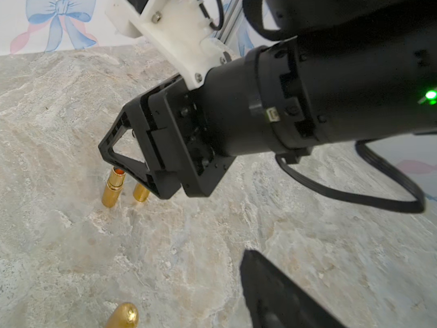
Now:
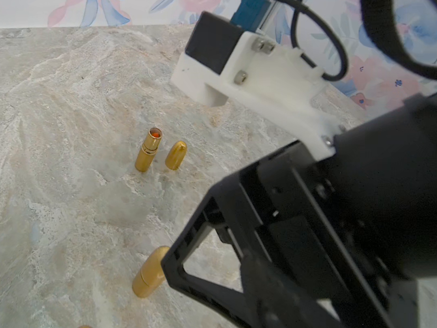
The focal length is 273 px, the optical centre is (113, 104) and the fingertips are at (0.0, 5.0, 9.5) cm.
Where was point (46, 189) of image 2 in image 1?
[5, 239]
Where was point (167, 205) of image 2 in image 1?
[135, 242]
